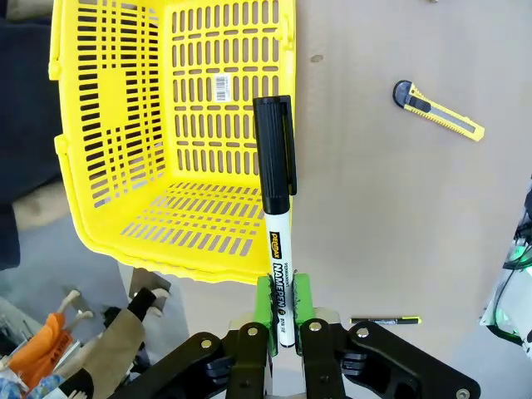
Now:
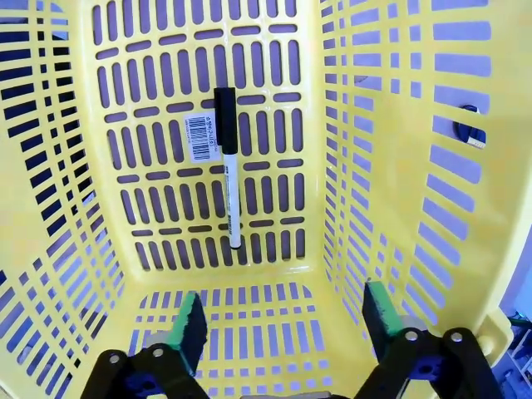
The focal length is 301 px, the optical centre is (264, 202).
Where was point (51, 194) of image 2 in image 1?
[134, 101]
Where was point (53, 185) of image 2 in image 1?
[137, 97]
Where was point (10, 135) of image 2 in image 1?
[121, 66]
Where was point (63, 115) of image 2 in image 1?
[150, 65]
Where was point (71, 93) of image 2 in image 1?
[156, 56]
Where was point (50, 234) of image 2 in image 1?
[129, 119]
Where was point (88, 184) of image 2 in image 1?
[157, 105]
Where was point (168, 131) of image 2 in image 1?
[205, 83]
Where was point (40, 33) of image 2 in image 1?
[142, 23]
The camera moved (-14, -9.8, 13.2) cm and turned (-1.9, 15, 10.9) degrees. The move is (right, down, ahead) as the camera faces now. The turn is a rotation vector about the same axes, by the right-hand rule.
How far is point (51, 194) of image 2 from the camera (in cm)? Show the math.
Match in image 1: (134, 101)
Lens distortion: too large to triangulate
Depth ≈ 17.2 cm
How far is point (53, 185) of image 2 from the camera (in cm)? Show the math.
Match in image 1: (137, 97)
Lens distortion: too large to triangulate
Depth ≈ 17.5 cm
